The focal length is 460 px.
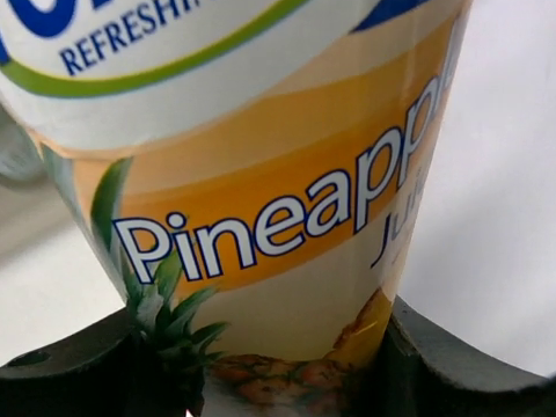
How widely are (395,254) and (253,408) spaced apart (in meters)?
0.048

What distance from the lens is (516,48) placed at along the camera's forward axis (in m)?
0.491

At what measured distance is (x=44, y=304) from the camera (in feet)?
1.381

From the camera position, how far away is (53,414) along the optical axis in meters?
0.057

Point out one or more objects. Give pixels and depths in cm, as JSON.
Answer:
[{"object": "carton", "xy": [282, 225], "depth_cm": 6.2}]

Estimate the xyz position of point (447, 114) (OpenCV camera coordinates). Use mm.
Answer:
(176, -98, 465)

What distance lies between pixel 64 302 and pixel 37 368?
0.392 m

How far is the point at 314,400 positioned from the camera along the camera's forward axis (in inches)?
3.82

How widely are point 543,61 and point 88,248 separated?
20.15 inches

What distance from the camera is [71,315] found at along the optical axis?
41.5 cm

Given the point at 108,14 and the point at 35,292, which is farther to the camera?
the point at 35,292

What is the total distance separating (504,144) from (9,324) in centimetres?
50.1

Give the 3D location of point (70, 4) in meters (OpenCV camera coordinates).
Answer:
(-0.020, -0.020, 0.045)

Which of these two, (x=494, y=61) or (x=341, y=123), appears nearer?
(x=341, y=123)

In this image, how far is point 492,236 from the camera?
40.9 centimetres

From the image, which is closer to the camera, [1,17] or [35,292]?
[1,17]

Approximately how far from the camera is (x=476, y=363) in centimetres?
7.4

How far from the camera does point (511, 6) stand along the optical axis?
0.516m
